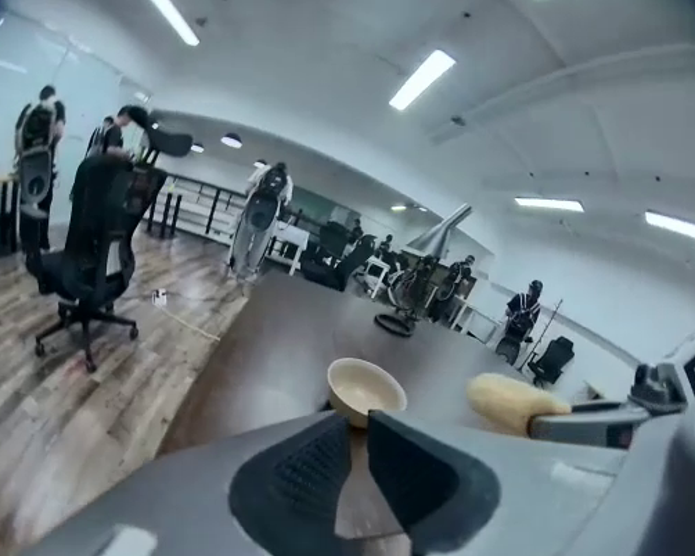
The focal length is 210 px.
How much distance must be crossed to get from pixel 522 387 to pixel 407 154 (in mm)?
4122

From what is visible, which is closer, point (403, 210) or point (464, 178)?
point (464, 178)

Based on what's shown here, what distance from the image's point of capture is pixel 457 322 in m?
4.231

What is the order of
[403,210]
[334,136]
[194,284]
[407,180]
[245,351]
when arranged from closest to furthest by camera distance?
1. [245,351]
2. [194,284]
3. [334,136]
4. [407,180]
5. [403,210]

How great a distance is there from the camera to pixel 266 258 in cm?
371.6

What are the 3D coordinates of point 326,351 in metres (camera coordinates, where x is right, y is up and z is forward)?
(-0.044, -0.146, 0.399)

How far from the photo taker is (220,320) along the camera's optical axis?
150.1cm

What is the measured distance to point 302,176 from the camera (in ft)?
14.963

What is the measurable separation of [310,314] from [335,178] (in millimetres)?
4772

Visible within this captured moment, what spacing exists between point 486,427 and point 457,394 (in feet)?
0.355

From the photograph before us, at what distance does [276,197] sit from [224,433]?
2.217m

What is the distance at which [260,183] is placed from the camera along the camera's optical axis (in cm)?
203.3

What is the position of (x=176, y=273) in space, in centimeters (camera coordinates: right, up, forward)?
(-178.9, 9.4, 186.9)

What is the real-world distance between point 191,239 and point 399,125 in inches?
156.92

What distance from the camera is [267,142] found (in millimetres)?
4140

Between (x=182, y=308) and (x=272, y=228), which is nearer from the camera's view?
(x=182, y=308)

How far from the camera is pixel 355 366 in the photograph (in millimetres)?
305

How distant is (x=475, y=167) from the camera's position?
3375mm

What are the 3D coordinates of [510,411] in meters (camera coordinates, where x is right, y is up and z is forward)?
(0.144, -0.113, 0.131)

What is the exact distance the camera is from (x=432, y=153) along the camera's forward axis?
3455 mm

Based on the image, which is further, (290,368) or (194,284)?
(194,284)

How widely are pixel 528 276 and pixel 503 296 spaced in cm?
64.9

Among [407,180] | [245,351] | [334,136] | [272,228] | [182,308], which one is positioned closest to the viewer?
[245,351]
